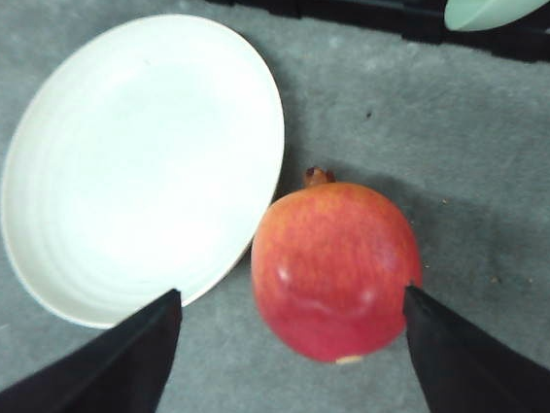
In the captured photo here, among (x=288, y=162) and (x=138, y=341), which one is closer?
(x=138, y=341)

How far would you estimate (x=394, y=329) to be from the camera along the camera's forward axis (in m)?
0.18

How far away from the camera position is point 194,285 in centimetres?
25.3

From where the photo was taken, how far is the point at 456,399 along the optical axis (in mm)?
93

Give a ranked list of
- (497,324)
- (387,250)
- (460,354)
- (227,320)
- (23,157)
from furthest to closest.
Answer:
(23,157) > (227,320) > (497,324) > (387,250) > (460,354)

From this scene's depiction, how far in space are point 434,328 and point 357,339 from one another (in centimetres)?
7.8

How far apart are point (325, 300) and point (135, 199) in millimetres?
174

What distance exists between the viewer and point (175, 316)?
12.0cm

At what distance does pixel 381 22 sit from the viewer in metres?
0.26

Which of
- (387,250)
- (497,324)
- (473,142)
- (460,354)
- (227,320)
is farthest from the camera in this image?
(227,320)

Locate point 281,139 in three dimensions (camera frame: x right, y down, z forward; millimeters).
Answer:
(4, -38, 246)

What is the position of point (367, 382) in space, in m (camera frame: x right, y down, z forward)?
(0.047, 0.088, 0.222)

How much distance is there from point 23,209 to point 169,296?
23.7cm

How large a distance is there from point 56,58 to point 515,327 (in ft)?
1.22

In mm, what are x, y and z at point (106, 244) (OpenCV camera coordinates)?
(-111, 25, 296)

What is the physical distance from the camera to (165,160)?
29.6cm

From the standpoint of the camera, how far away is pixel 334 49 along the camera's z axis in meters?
0.28

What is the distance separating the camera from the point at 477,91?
23.9 cm

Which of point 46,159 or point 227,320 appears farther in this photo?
point 46,159

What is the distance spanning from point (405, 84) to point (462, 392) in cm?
20.2

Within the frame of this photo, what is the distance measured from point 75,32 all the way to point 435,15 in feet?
0.92

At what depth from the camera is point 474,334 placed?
0.10 metres

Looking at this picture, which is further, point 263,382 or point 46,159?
point 46,159
